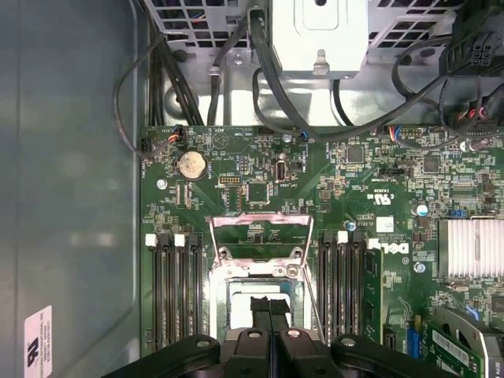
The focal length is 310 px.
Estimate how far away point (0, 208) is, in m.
0.11
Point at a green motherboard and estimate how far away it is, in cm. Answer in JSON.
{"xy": [330, 190], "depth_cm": 23.7}
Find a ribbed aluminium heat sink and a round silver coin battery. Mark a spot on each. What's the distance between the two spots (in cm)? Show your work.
Ribbed aluminium heat sink: at (471, 248), depth ≈ 22.7 cm
Round silver coin battery: at (189, 164), depth ≈ 23.2 cm
Offset in the image plane ≈ 21.7 cm
Depth offset = 23.2 - 22.7 = 0.5 cm
Total distance = √(offset in the image plane² + depth offset²) = √(21.7² + 0.5²) = 21.7 cm
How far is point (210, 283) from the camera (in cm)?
23.5
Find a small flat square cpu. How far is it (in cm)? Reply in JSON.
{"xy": [238, 313], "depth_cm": 22.8}
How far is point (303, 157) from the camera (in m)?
0.24
